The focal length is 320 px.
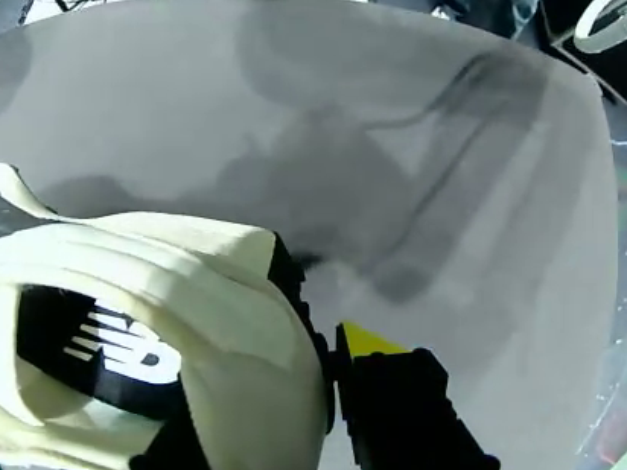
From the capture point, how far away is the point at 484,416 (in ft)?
1.05

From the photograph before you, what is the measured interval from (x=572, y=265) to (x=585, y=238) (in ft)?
0.17

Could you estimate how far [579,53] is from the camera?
1151mm

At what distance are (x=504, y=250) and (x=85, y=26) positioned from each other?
559 millimetres

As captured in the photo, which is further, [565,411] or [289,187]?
[565,411]

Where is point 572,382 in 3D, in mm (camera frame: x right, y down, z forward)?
(410, 253, 351)

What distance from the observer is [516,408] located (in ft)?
1.08

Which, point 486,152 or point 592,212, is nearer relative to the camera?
point 486,152

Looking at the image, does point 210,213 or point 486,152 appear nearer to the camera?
point 210,213

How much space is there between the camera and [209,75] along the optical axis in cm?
27.4

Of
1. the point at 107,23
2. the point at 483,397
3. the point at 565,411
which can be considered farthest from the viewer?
the point at 565,411

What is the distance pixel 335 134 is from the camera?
292mm

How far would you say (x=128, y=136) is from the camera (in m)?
0.26

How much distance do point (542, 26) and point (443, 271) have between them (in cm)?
187.8

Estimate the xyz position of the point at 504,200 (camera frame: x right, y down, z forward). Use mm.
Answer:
(219, -36, 323)

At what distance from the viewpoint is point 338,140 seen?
0.29 m

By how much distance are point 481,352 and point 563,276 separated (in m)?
0.17

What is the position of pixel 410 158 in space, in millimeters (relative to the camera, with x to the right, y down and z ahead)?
(96, -75, 304)

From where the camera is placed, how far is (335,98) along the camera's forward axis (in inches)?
11.51

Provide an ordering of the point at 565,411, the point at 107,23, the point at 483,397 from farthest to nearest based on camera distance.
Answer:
the point at 565,411, the point at 483,397, the point at 107,23

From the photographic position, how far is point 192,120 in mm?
272

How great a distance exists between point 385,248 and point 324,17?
0.25 metres

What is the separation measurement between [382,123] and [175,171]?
0.20m
